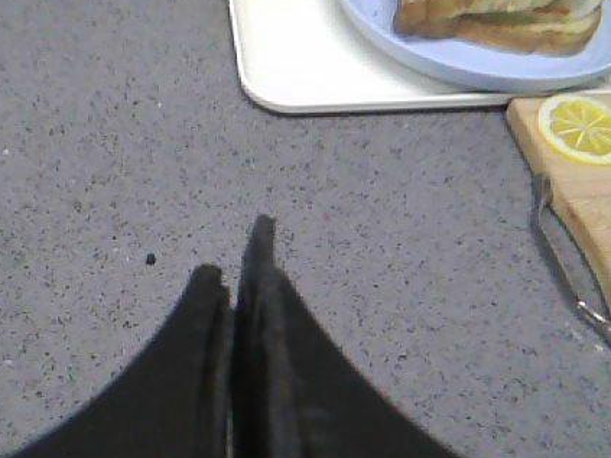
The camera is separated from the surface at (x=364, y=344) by 36.0 centimetres.
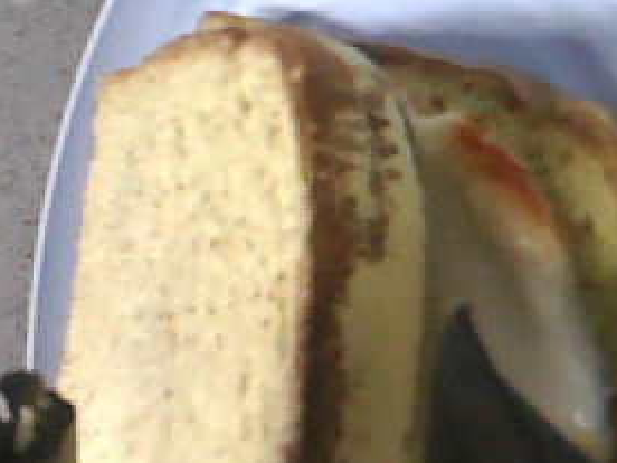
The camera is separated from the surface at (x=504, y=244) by 16.1 centimetres.
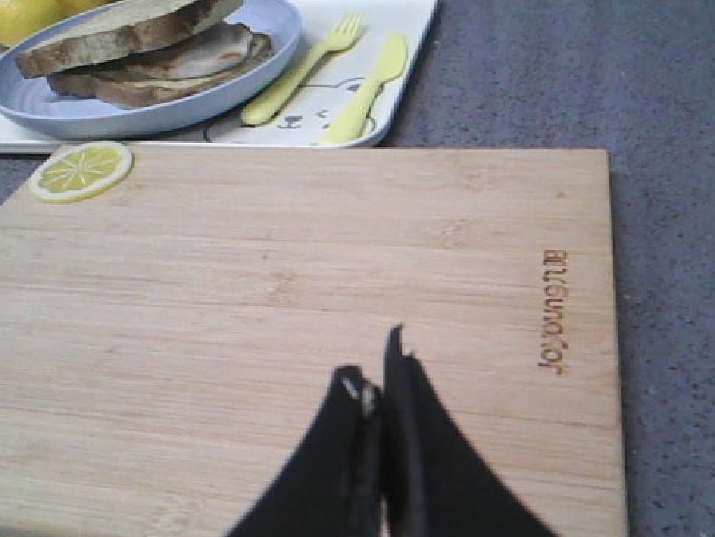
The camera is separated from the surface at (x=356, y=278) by 32.3 centimetres.
